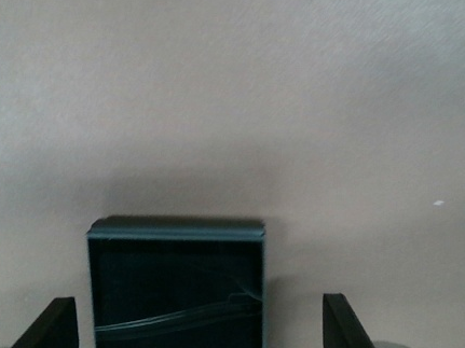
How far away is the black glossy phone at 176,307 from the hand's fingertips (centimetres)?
Approximately 1.0 cm.
